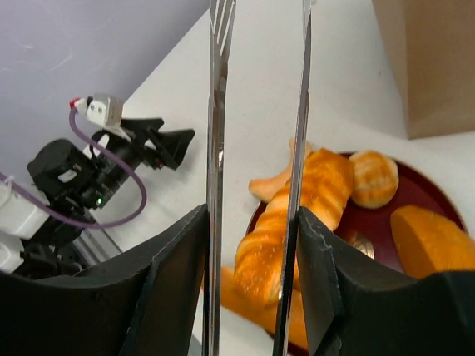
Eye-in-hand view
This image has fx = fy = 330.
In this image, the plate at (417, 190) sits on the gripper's right.
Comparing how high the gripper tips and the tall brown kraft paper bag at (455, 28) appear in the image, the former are lower.
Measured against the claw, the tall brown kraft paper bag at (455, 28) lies right.
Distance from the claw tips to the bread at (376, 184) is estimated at 32.7 cm.
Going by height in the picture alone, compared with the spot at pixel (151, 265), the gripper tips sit higher.
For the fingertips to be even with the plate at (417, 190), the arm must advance 19.5 cm.
